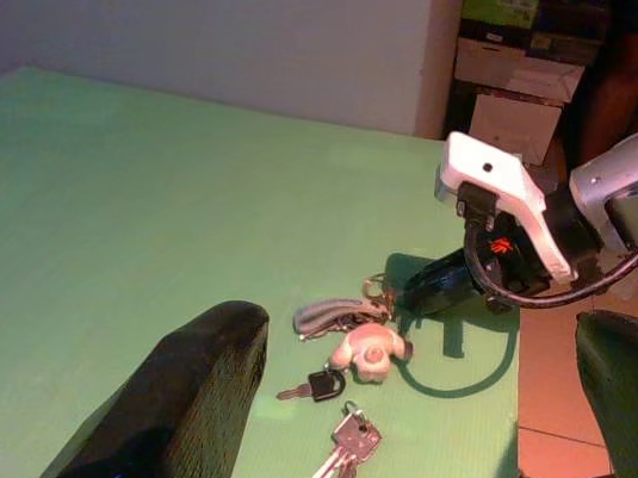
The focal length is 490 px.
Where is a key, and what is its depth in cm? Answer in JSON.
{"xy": [324, 384], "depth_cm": 29.2}
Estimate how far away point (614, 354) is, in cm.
8.5
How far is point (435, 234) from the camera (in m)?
0.41
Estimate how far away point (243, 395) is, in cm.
8.9
